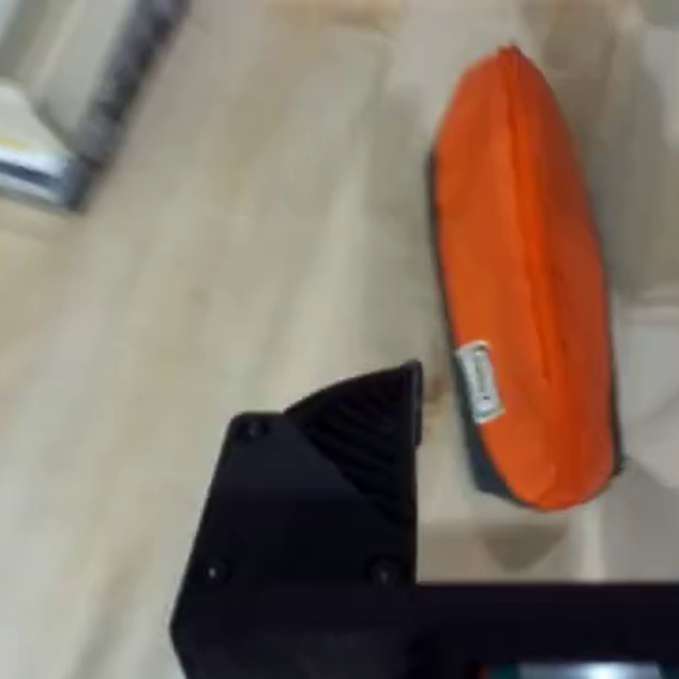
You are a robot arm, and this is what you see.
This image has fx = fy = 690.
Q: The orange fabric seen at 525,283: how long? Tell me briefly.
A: Around 222 mm, longest side.
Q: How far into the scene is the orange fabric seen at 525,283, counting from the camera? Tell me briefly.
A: 299 mm, roughly.
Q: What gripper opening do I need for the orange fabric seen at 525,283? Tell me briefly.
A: 79 mm, roughly.
